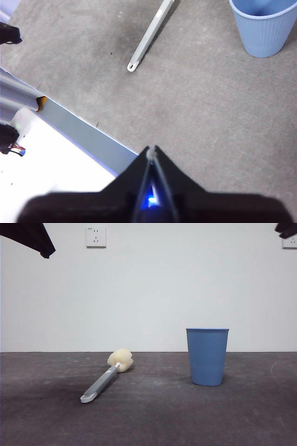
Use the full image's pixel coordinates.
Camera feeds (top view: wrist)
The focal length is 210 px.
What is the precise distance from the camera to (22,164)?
0.460 metres

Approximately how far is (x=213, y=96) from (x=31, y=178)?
399 millimetres

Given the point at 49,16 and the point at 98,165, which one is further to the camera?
the point at 49,16

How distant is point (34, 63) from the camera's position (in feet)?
1.839

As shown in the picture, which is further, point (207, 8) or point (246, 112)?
point (207, 8)

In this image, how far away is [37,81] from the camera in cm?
53.0

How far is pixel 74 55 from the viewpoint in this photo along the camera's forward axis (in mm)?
501

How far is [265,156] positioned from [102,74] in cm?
33.5

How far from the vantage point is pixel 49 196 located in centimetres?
5.6

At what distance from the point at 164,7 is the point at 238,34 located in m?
0.149

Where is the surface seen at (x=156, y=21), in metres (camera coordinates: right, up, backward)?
(0.008, 0.171, -0.401)

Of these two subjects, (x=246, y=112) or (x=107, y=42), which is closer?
(x=246, y=112)

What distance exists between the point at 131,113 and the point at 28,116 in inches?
10.96

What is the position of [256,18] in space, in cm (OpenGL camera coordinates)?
(11.1, 9.9, -22.4)

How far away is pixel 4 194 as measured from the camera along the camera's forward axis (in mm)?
462

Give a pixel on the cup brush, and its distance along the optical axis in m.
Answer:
(149, 36), 0.400 m

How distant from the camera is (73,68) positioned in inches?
19.23

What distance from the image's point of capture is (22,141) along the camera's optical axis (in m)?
0.479
